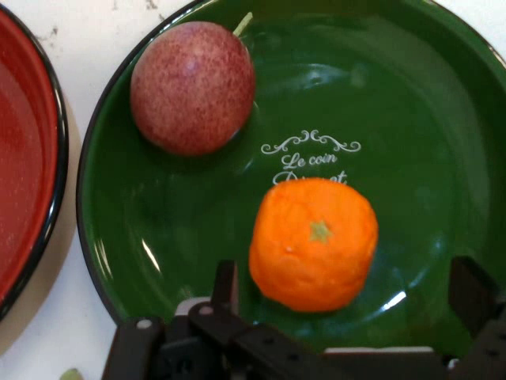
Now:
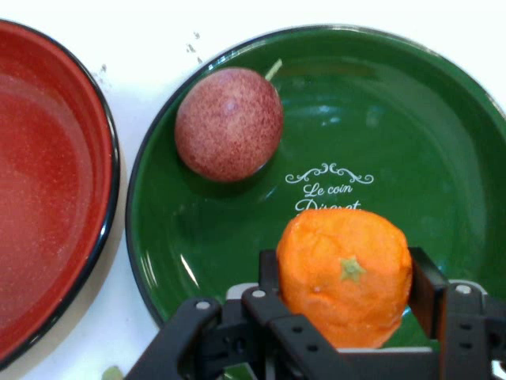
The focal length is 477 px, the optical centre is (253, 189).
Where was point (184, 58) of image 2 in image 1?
[144, 16]
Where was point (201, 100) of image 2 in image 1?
[156, 60]
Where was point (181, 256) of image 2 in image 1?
[142, 240]
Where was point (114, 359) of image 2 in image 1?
[72, 361]
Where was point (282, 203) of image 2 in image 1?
[258, 177]
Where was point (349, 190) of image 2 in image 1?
[334, 160]
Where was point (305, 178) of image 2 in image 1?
[283, 148]
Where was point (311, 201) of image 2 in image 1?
[290, 173]
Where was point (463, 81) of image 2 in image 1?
[461, 31]
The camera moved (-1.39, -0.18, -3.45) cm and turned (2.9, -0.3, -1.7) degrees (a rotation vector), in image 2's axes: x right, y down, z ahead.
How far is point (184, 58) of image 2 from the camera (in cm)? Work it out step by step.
Same point in image 1: (144, 16)
Lens distortion: small
Without the rotation = (144, 16) rotated by (-2.9, 0.3, 1.7) degrees = (153, 40)
Parallax in x = 153 - 184 = -31 px
Pixels from centre = 153 - 253 = -100 px
Depth = (focal length * move right - pixels from centre * move ahead) / parallax = (477 * (-1.39) - (-100) * (-3.45)) / (-31) = (-663.03 - 345) / (-31) = -1008.03 / (-31) = 32.5 cm
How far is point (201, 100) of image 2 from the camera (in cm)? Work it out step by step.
Same point in image 1: (156, 60)
Lens distortion: small
Without the rotation = (156, 60) rotated by (-2.9, 0.3, 1.7) degrees = (163, 83)
Parallax in x = 163 - 201 = -38 px
Pixels from centre = 163 - 253 = -90 px
Depth = (focal length * move right - pixels from centre * move ahead) / parallax = (477 * (-1.39) - (-90) * (-3.45)) / (-38) = (-663.03 - 310.5) / (-38) = -973.53 / (-38) = 25.6 cm
